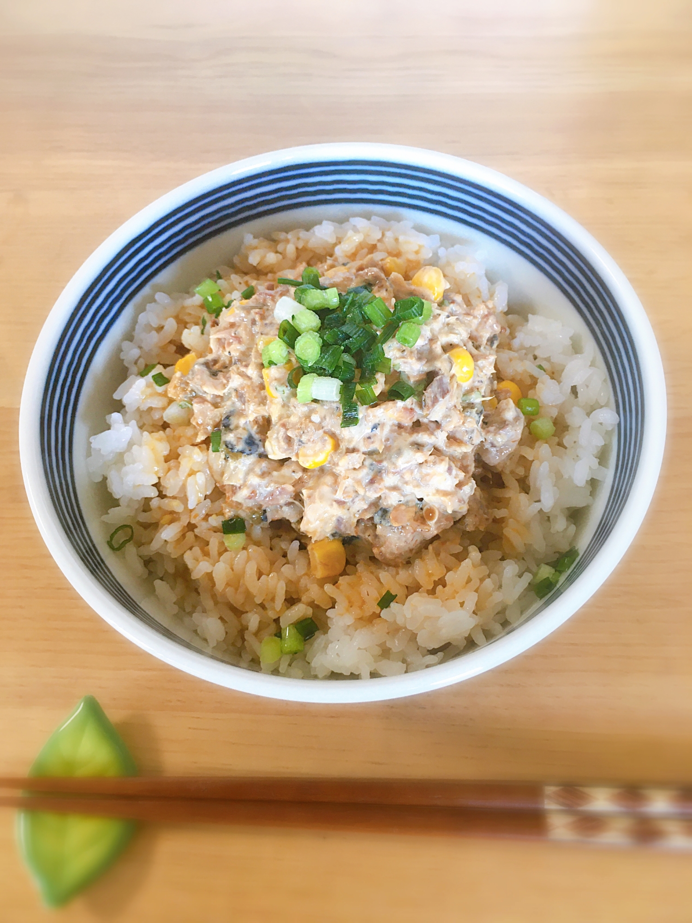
Question: depth from camera for the creamy fish mixture
Answer: 21.8 cm.

Question: Compare the depth of the rice bowl at column 460, row 552 and the green chopstick rest at column 74, row 833; which is closer to the camera?
Answer: Pretty sure it's the green chopstick rest.

Question: how far away is the spot at column 181, row 571 from the camera in this shot
Answer: 23.3 cm.

Question: How much distance lies between the rice bowl at column 460, row 552 and the green chopstick rest at column 74, row 833, point to point?
Answer: The distance is about 11.9 cm.

Question: What's the camera's distance to the spot at column 94, row 284?
Answer: About 22.3 cm.

Question: How far is the spot at column 349, row 212 from me, looking through this camera?
Answer: Around 25.6 cm.

Question: The spot at column 644, row 743 is less than 40 cm from camera, true? (yes/no)
Answer: Yes.

